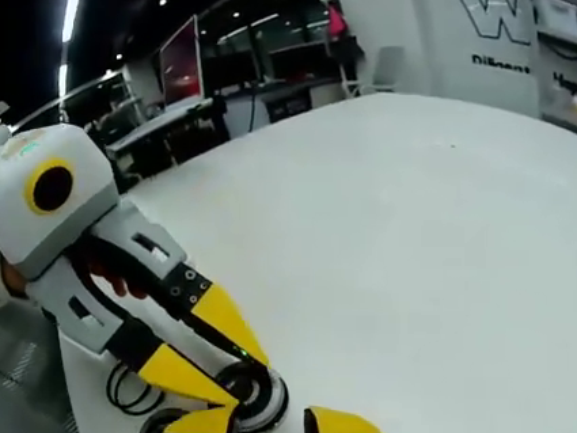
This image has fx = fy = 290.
Prompt: Which sits in front relative to the camera, the surface at (238,383) or the surface at (361,61)?
Response: the surface at (238,383)

Prompt: Which is at a greater distance from the camera, the surface at (395,68) or the surface at (38,223)?
Response: the surface at (395,68)

Prompt: Can you tell me which is farther away, the surface at (312,82) or the surface at (63,361)?
Response: the surface at (312,82)

